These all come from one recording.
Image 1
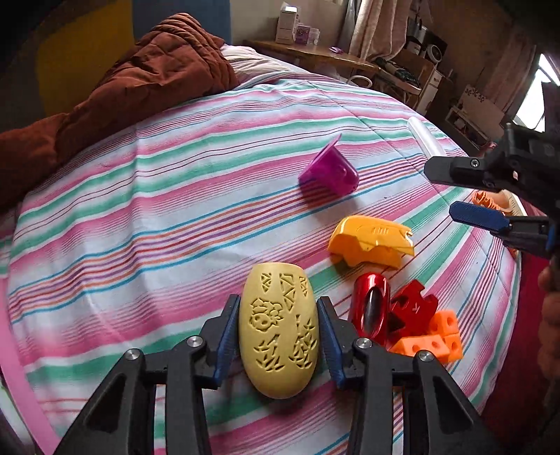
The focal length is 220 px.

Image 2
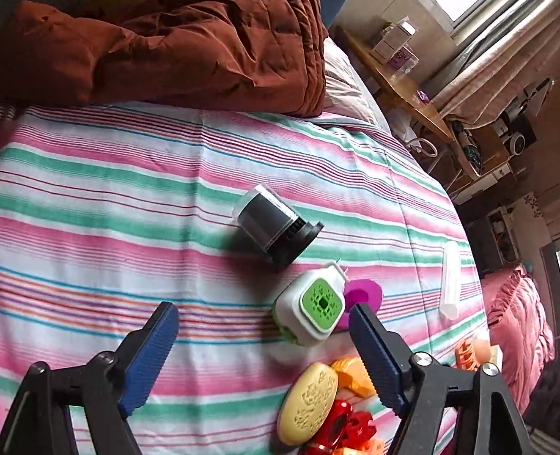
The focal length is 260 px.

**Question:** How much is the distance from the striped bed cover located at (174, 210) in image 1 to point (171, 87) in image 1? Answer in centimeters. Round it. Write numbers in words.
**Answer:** Twenty-two centimetres.

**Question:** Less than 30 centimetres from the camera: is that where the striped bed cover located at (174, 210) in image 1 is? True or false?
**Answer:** True.

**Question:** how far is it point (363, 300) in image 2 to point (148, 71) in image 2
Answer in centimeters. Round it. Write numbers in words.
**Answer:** Thirty centimetres.

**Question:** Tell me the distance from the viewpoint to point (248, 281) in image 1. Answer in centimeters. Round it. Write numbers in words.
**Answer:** Eleven centimetres.

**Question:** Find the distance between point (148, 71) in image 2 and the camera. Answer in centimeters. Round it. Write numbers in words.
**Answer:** Nineteen centimetres.

